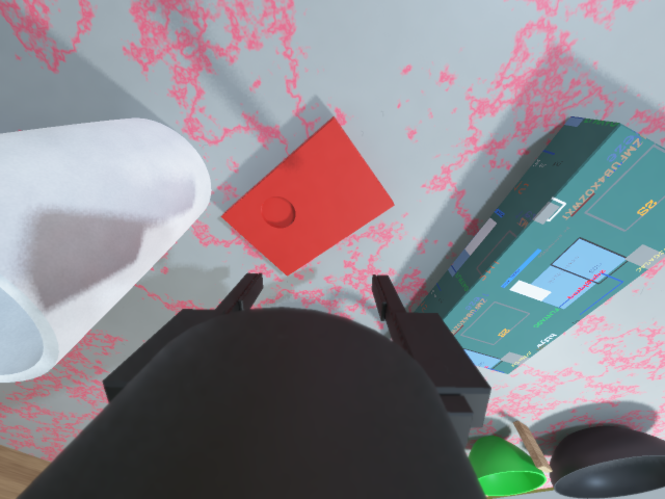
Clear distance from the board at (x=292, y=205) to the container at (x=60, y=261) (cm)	1.3 centimeters
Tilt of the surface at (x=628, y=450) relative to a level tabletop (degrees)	79°
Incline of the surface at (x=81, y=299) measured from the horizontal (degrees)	90°
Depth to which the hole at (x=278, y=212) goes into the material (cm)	0.4 centimeters
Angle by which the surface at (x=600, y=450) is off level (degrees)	70°
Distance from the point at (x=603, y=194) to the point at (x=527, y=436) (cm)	37.3 centimeters
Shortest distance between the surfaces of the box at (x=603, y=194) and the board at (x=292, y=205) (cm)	7.7 centimeters
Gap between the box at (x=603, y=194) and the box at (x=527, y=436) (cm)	19.5 centimeters
